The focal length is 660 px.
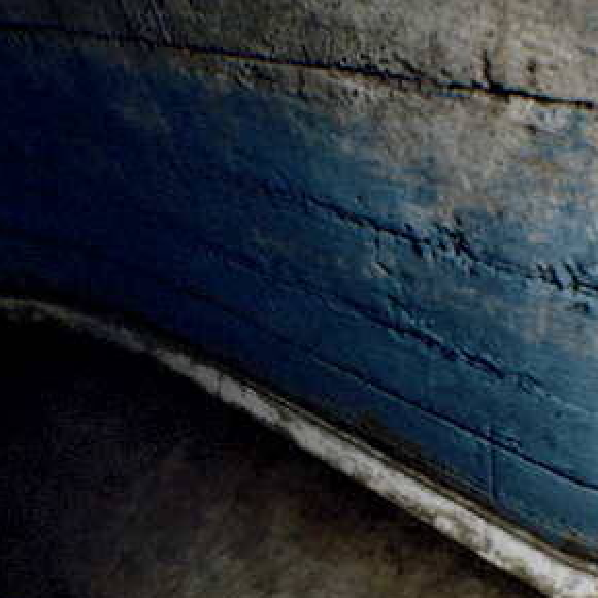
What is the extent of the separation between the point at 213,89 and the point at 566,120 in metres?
0.74

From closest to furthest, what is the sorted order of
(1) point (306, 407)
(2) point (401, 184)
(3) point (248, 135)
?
(2) point (401, 184)
(3) point (248, 135)
(1) point (306, 407)

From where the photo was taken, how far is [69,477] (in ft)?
9.00

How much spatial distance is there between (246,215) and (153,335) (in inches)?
54.8

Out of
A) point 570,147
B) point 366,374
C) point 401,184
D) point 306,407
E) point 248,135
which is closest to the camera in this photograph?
point 570,147

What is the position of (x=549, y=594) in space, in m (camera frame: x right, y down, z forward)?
(0.75, 0.90, 1.97)

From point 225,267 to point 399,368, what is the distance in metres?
0.62

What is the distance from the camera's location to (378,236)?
145cm

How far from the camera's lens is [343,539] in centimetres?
227

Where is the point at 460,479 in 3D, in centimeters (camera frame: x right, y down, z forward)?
(49, 56, 203)

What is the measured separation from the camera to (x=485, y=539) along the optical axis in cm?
208

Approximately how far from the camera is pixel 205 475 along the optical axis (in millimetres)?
2589

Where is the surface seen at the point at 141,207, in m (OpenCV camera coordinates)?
(-0.51, -0.28, 2.14)

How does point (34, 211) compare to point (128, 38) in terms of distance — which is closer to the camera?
point (128, 38)

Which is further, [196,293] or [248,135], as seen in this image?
[196,293]

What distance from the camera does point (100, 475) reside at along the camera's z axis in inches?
107

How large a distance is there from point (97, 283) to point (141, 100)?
1439mm

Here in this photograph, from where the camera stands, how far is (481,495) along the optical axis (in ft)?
6.61

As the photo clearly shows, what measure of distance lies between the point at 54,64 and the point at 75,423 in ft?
5.52

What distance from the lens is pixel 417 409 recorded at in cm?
188

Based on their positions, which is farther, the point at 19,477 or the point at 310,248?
the point at 19,477

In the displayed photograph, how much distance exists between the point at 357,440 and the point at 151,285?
1.00 metres

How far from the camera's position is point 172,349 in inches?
116
